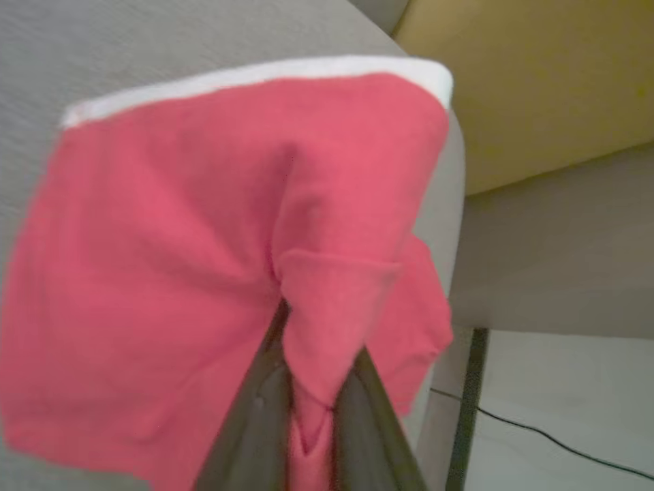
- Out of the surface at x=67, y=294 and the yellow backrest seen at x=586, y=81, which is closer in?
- the surface at x=67, y=294
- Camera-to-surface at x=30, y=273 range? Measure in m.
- 0.149 m
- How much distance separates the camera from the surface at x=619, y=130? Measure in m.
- 0.414 m
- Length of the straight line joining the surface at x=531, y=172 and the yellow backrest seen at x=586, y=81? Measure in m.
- 0.166 m
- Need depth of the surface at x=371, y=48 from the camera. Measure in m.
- 0.342 m
